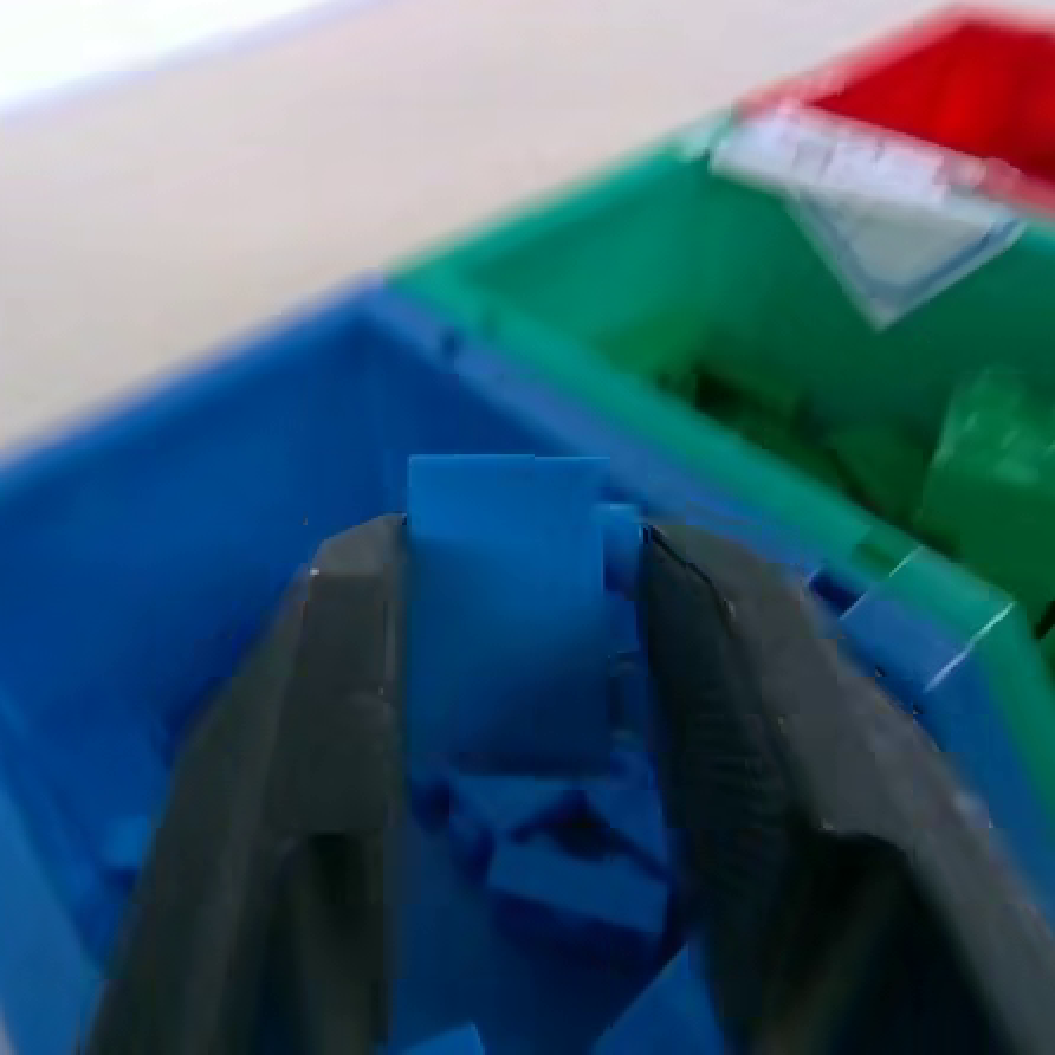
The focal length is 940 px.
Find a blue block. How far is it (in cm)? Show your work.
Position in the image: (509, 689)
Opposite edges: (507, 457), (507, 767)
Apparent size = 767 - 457 = 310 px
Physical size ~ 3.2 cm
Depth = focal length * physical size / apparent size = 940 * 3.2 / 310 = 9.7 cm
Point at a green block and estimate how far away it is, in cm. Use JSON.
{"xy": [1023, 481], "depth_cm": 19.8}
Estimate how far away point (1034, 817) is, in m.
0.127
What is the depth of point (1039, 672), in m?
0.131
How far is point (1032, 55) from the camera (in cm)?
30.8
